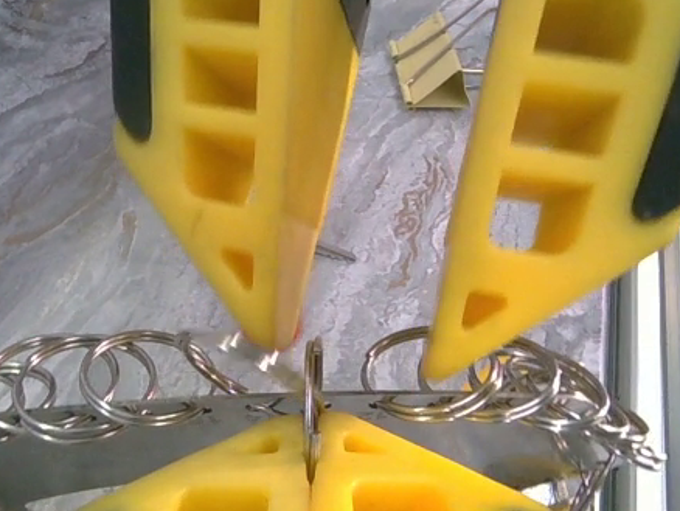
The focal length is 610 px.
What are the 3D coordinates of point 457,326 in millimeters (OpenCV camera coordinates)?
(15, 9, 81)

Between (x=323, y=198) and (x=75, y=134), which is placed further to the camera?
(x=75, y=134)

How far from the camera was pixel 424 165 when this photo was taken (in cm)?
28.9

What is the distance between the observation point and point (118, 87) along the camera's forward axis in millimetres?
79

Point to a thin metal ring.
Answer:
(309,385)

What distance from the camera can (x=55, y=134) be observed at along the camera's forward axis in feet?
0.910

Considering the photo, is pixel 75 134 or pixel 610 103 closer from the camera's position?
pixel 610 103

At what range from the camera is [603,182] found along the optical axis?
0.072 metres

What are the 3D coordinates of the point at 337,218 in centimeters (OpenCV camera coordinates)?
(-0.1, -1.6, 26.6)

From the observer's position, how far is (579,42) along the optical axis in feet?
0.259

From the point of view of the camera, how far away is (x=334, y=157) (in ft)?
0.381

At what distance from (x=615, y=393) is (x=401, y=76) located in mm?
180

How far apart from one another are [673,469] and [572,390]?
0.137 meters

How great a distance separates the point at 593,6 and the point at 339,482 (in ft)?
0.206

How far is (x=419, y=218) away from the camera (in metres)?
0.271

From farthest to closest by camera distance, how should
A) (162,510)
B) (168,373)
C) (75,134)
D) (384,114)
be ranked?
(384,114)
(75,134)
(168,373)
(162,510)

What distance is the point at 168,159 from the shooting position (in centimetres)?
8.1

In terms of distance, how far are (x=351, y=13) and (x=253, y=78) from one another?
0.038m
